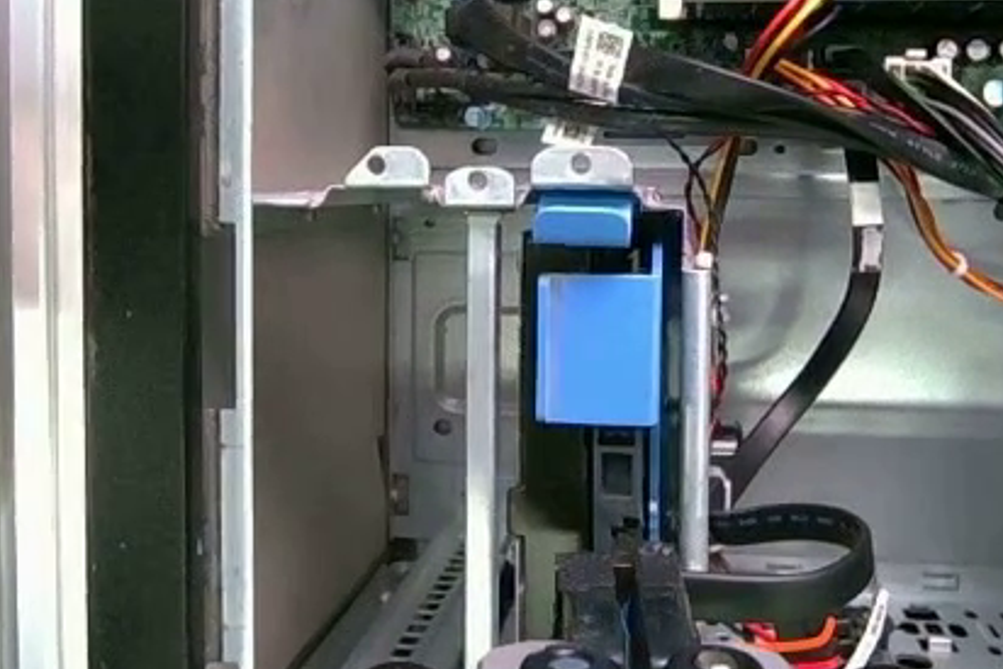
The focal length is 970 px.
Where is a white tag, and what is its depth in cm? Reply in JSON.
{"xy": [604, 45], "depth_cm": 23.0}
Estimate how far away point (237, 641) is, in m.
0.166
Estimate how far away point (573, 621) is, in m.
0.128
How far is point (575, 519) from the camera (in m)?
0.173
